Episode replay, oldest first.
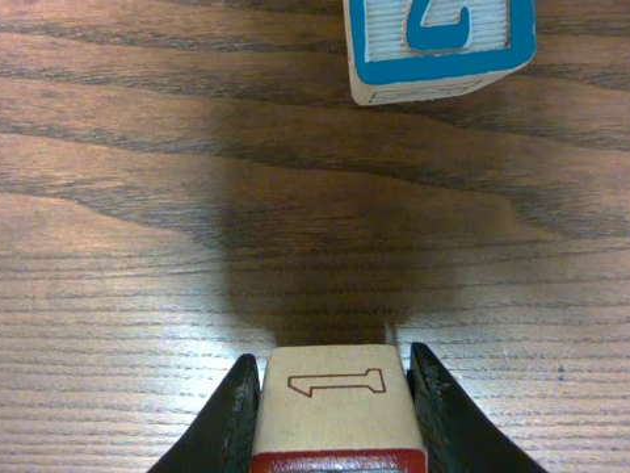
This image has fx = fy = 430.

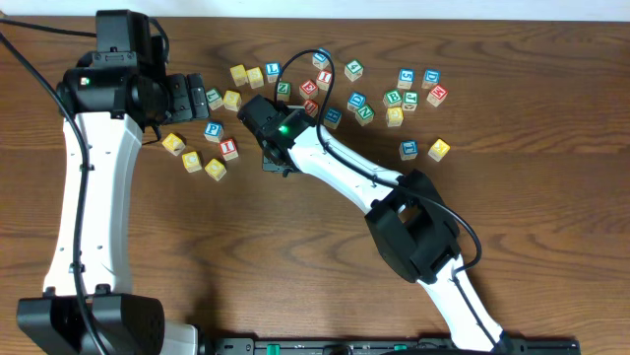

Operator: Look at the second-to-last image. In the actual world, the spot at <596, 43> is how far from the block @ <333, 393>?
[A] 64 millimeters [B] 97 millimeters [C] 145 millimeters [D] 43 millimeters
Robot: B
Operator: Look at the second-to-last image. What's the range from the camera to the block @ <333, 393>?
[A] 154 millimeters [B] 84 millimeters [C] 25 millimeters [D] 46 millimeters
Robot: B
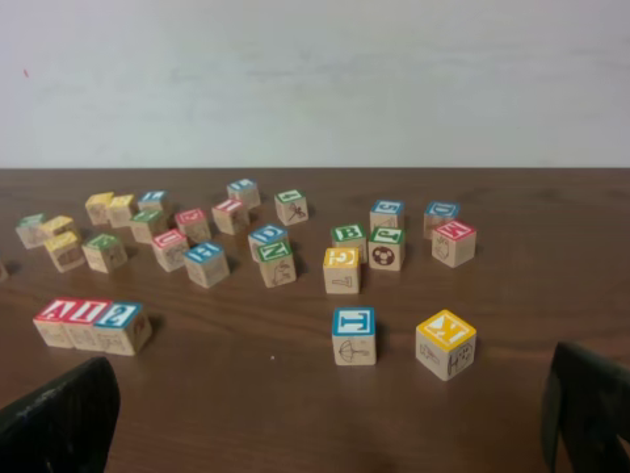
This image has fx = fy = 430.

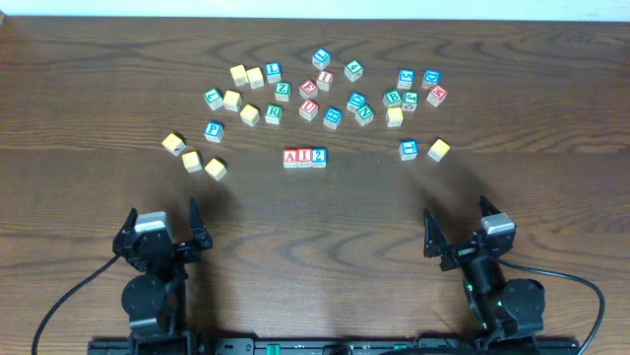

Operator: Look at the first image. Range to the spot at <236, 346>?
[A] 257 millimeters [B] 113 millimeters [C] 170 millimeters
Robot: B
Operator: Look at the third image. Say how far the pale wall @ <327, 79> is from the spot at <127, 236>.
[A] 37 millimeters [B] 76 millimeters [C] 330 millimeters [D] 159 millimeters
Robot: C
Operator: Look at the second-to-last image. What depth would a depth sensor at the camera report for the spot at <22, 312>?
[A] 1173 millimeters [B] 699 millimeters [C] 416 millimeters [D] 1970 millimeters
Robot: C
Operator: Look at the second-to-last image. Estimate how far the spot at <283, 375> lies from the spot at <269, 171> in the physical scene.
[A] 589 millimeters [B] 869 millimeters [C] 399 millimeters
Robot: C
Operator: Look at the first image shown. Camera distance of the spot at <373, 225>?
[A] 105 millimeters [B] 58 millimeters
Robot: A
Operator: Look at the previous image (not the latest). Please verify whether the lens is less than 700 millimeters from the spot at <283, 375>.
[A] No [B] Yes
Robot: B
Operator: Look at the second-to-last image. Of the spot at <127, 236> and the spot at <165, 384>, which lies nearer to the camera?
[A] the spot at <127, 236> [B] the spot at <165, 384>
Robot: B
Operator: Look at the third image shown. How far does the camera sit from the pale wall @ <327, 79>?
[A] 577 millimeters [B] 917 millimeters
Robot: A
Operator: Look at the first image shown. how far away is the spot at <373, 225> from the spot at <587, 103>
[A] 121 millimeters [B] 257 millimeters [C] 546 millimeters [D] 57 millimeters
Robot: D
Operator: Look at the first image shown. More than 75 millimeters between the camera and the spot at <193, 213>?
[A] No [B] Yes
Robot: B
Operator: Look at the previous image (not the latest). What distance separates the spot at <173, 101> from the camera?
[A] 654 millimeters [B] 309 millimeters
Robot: A
